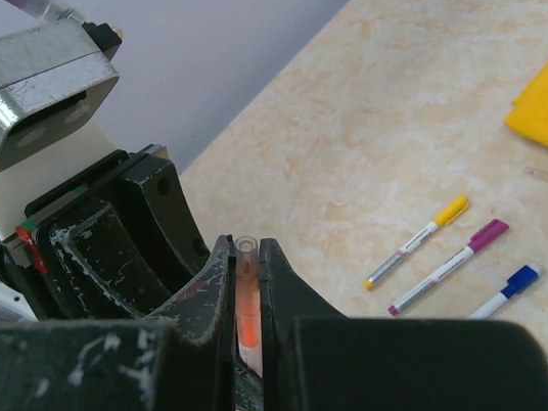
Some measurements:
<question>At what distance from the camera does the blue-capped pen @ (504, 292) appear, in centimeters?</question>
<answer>35.5</answer>
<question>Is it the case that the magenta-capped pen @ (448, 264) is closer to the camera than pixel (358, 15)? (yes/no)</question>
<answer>yes</answer>
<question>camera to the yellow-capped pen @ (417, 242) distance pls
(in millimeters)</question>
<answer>423</answer>
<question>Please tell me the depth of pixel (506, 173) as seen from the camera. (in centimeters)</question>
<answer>42.2</answer>
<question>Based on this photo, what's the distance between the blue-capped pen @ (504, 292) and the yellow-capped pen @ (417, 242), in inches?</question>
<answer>3.7</answer>
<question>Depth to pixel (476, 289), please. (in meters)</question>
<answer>0.377</answer>
